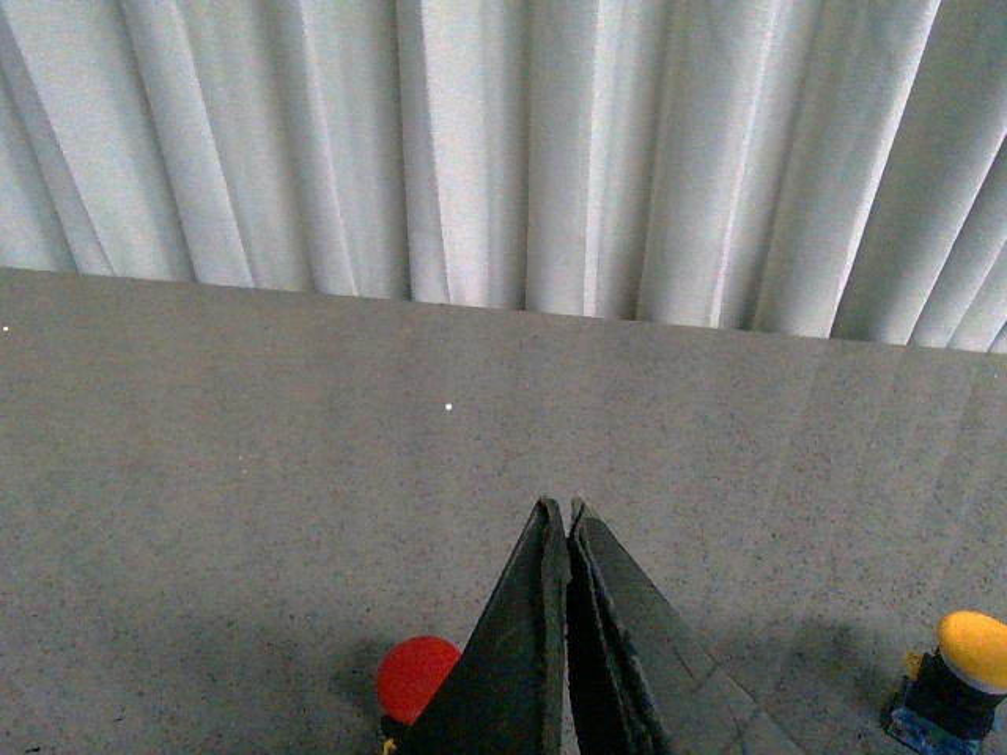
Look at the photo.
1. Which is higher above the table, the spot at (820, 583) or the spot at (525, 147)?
The spot at (525, 147)
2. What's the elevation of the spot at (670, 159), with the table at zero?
Approx. 18.1 centimeters
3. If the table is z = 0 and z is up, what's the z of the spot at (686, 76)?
Approx. 25.7 centimeters
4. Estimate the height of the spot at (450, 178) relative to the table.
Approx. 15.7 centimeters
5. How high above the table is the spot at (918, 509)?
Approx. 0.0 centimeters
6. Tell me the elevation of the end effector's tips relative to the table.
Approx. 23.6 centimeters
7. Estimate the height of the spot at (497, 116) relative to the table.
Approx. 21.5 centimeters
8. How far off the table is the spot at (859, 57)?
Approx. 27.8 centimeters
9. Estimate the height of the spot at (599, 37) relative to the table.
Approx. 28.8 centimeters
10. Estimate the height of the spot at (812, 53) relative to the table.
Approx. 27.9 centimeters
